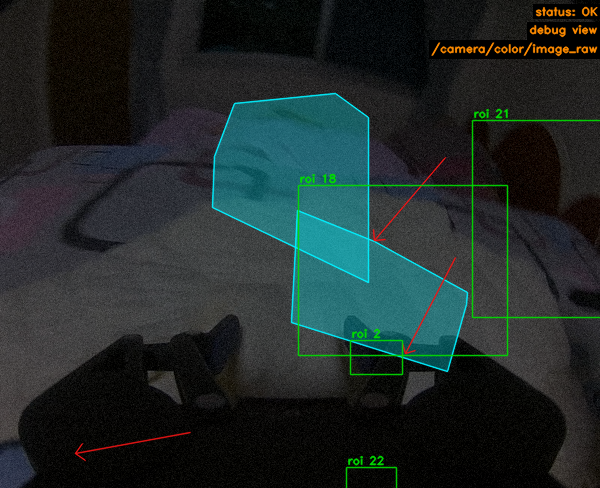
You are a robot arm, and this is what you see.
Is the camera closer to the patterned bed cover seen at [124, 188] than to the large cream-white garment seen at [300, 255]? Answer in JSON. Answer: {"estimate": false}
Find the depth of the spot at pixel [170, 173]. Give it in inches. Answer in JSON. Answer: {"estimate_in": 16.6}
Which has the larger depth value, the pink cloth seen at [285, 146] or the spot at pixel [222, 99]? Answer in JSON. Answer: {"estimate": "spot at pixel [222, 99]"}
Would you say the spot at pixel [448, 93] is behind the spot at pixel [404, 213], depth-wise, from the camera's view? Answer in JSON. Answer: {"estimate": true}
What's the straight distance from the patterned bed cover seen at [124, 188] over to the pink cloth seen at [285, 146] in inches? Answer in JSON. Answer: {"estimate_in": 12.8}
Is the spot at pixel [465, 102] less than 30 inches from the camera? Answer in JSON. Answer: {"estimate": false}
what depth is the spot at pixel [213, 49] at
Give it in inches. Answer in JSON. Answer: {"estimate_in": 53.3}
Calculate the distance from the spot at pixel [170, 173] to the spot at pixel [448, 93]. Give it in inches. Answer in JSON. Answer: {"estimate_in": 74.2}
